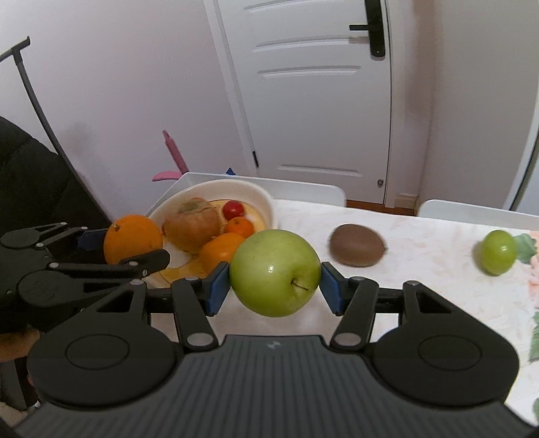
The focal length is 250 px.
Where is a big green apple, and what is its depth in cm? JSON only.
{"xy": [276, 271], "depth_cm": 11.3}
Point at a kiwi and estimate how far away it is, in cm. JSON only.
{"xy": [354, 245], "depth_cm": 25.4}
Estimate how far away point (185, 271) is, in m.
0.29
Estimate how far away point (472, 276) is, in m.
0.21
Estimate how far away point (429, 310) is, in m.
0.07
